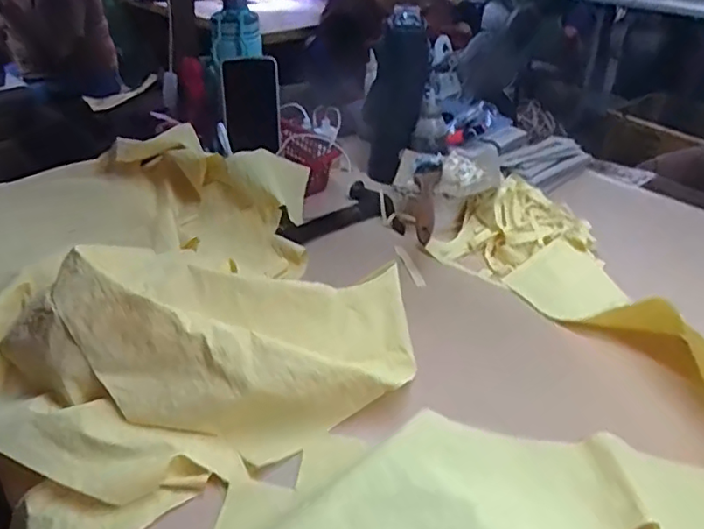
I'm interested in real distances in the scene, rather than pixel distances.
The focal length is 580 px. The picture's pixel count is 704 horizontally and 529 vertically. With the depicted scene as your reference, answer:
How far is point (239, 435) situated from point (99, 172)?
497 millimetres

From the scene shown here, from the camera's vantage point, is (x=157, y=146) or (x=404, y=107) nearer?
(x=157, y=146)

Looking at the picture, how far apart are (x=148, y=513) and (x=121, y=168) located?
1.622 feet

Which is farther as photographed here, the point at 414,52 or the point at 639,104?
the point at 639,104

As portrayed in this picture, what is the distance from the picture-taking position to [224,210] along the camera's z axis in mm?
767

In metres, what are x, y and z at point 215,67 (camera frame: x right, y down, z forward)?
(-0.193, -0.277, 0.802)

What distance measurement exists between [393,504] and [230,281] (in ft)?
0.846

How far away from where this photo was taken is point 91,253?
522 millimetres

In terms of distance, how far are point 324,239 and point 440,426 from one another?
13.22 inches

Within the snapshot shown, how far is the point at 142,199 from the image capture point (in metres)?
0.723

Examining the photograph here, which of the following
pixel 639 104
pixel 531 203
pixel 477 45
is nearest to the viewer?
pixel 531 203

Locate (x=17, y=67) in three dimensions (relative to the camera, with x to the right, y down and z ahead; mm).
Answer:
(-864, -508, 1432)

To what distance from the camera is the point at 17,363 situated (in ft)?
1.588

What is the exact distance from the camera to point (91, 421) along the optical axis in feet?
1.488

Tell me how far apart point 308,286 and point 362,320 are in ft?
0.204

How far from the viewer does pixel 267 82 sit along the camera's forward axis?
774mm

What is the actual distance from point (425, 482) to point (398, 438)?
0.041m

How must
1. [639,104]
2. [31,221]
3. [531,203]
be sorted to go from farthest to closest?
[639,104] > [531,203] > [31,221]

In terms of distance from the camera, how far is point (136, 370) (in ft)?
1.554

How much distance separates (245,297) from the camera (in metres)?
0.557

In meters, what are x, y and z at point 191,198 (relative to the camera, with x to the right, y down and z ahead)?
(-0.219, -0.090, 0.771)

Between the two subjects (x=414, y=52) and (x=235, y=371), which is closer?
(x=235, y=371)

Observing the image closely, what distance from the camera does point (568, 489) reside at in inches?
19.02
